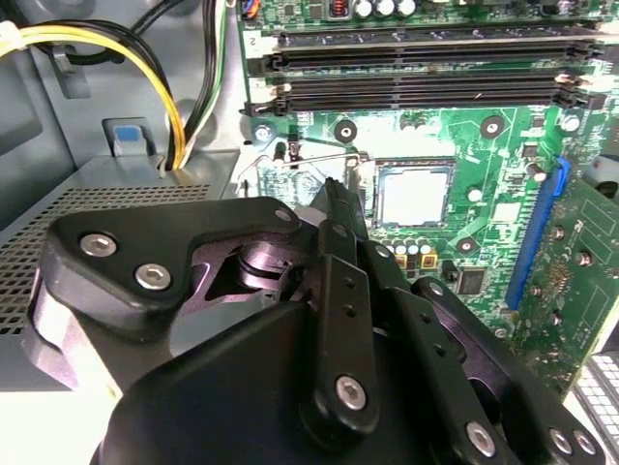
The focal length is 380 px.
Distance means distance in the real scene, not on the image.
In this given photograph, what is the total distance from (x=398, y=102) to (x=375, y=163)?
0.113 feet

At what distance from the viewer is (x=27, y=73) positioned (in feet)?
0.630

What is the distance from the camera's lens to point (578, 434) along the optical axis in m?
0.085

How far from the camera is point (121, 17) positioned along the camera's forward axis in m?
0.182

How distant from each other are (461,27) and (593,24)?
5.2 cm

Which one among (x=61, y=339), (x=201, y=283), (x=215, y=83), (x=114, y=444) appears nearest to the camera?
(x=114, y=444)

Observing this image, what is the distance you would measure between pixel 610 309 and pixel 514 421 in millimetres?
117

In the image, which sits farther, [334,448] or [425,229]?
[425,229]

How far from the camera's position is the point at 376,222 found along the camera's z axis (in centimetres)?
22.5

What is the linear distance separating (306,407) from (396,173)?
0.536 ft

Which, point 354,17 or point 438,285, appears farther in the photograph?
point 354,17

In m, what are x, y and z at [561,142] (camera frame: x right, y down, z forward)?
(0.133, -0.045, 0.200)

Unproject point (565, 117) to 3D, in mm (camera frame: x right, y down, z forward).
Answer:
(130, -57, 192)

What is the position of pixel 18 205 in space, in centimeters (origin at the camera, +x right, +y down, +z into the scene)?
(-14.5, -1.2, 18.9)

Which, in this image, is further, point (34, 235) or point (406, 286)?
point (34, 235)

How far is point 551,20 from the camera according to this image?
0.166m

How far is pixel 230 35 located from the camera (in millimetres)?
182

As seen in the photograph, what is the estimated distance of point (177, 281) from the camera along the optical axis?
0.242ft

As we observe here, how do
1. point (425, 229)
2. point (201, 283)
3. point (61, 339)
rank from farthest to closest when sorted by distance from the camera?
point (425, 229) > point (201, 283) > point (61, 339)

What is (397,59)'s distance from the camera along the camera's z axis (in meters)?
0.175

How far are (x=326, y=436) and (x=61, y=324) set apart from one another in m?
0.053

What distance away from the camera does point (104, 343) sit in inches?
2.63

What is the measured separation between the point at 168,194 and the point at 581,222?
0.198 meters
